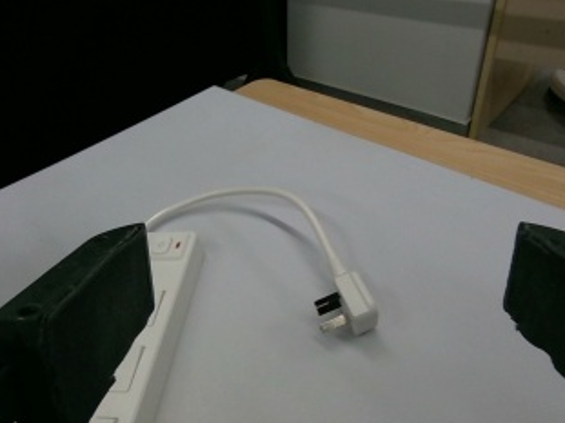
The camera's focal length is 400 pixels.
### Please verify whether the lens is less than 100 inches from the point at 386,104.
yes

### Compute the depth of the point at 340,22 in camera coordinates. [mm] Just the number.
1476

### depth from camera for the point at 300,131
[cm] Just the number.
48

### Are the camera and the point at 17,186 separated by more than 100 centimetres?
no

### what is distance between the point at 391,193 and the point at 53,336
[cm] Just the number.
34

